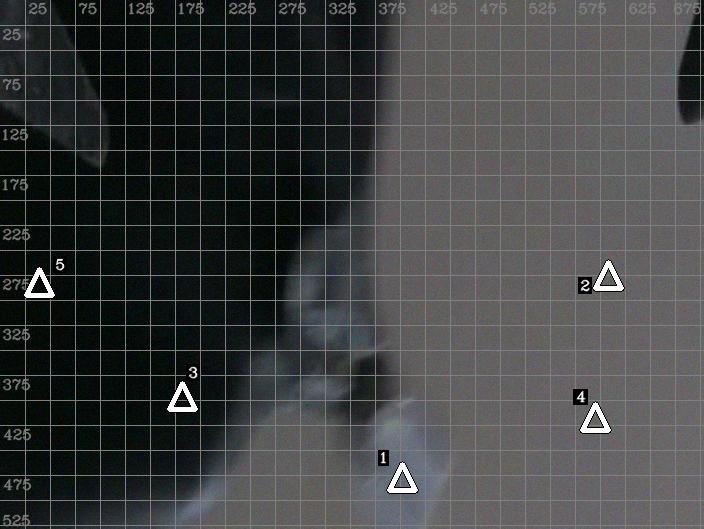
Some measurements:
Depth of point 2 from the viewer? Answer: roughly 0.416 m
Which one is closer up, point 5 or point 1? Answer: point 5
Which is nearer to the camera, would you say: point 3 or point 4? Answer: point 3
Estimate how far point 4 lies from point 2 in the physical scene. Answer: roughly 0.066 m
